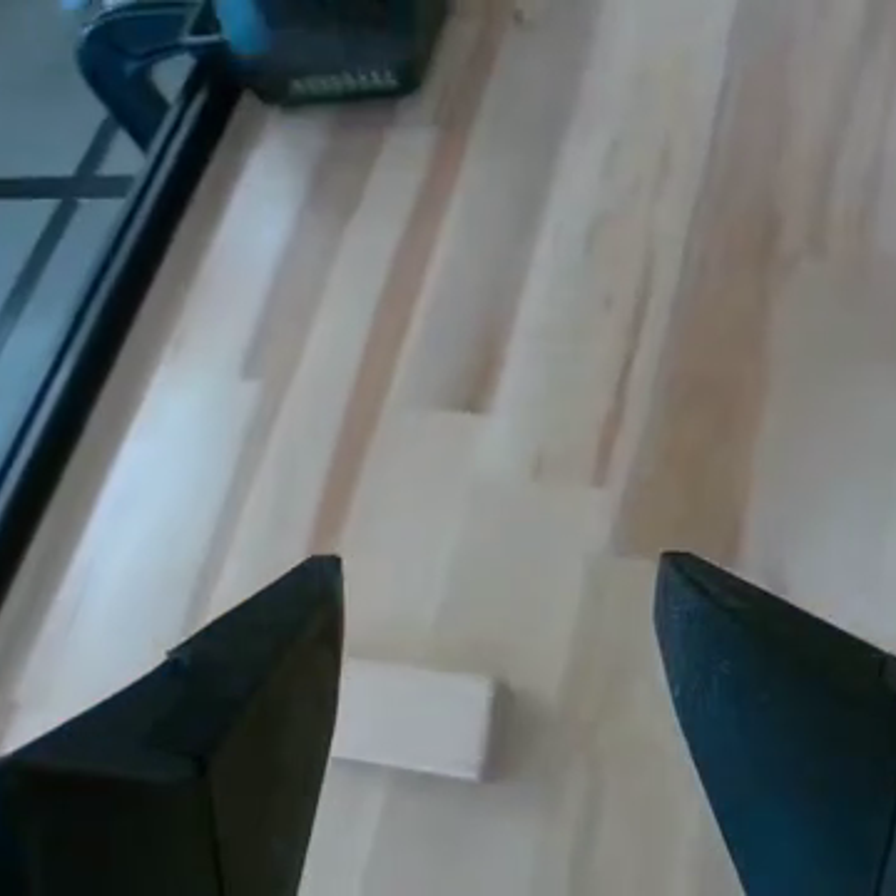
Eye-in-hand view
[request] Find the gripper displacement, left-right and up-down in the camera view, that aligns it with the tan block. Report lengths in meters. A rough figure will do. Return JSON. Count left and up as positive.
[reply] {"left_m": 0.02, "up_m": -0.10}
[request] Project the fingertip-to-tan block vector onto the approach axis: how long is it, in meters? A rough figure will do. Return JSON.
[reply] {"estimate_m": 0.11}
